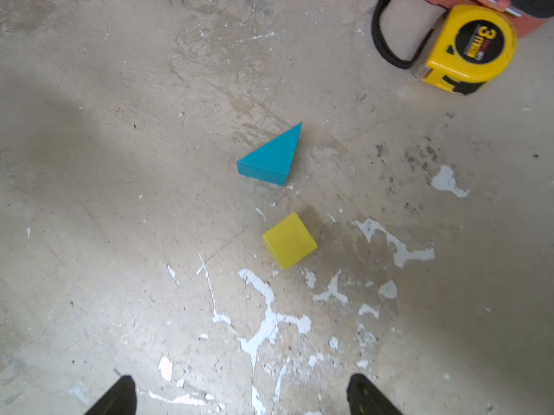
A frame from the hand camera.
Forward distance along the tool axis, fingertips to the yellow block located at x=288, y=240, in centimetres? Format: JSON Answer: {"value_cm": 11.5}
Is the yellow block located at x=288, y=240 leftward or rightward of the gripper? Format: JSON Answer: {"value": "right"}
